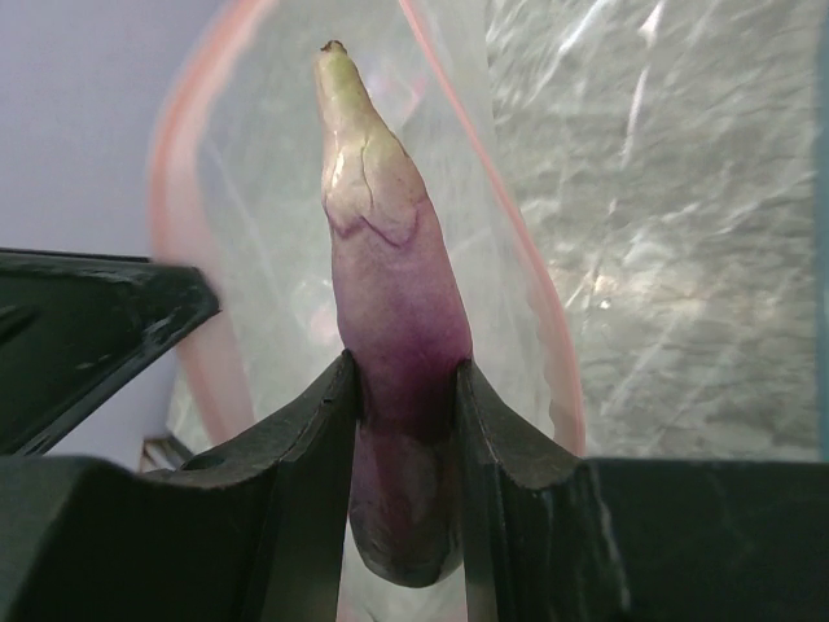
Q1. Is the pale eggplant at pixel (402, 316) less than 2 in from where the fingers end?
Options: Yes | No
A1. Yes

